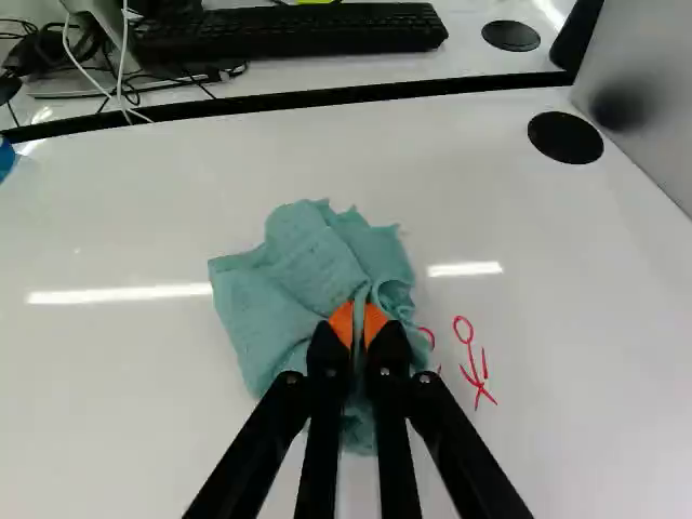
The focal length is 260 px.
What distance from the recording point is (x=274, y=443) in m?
0.102

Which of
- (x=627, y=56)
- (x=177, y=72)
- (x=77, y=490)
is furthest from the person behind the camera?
(x=177, y=72)

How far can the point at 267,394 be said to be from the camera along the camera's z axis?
11.7cm

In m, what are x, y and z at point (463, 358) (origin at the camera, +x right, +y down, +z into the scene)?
(0.088, 0.073, 0.212)

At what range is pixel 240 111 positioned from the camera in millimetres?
355

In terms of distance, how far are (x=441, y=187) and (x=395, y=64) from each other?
22.6 cm

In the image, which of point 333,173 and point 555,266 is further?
point 333,173

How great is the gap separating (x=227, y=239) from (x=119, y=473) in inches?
7.99

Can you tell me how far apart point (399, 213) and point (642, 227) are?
0.820 feet

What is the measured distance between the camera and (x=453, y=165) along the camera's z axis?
0.297 meters

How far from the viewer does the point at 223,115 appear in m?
0.351

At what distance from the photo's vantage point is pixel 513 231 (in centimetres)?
26.0

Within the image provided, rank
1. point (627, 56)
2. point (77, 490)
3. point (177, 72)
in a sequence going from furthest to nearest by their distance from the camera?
point (177, 72)
point (627, 56)
point (77, 490)

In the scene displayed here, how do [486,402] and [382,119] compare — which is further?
[382,119]

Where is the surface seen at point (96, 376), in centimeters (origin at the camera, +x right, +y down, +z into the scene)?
(-21.8, 9.1, 21.2)

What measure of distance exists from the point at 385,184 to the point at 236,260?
0.175m

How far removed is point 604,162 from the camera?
0.294m

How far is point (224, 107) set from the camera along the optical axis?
350 mm

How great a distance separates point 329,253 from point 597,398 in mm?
237

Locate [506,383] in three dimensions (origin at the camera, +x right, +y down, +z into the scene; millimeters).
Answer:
(119, 91, 203)

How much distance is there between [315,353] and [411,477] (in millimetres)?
63

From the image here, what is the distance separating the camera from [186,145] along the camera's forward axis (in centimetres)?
32.0
